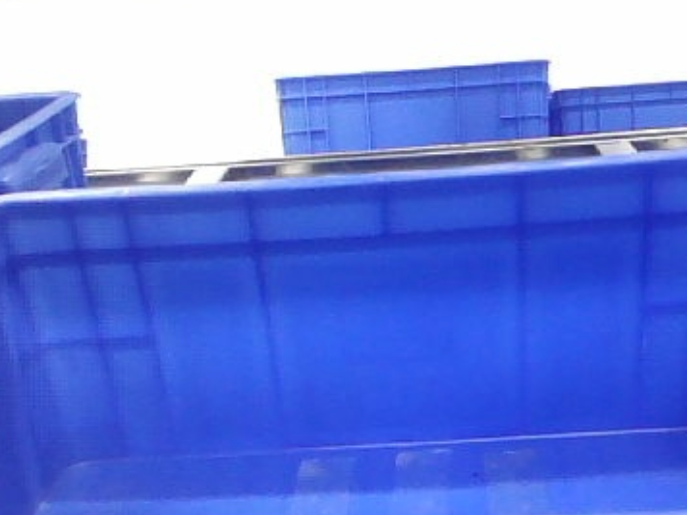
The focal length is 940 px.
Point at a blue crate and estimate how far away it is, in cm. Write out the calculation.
Pixel: (473, 101)
Edge pixels: (282, 116), (546, 98)
Size in pixels = sqrt((546 - 282)**2 + (116 - 98)**2) = 265 px
Actual size ~ 40.0 cm
Distance from the camera = focal length * actual size / size in pixels = 940 * 40.0 / 265 = 141.9 cm
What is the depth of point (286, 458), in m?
0.534
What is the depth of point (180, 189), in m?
0.479
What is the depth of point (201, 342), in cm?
51.2
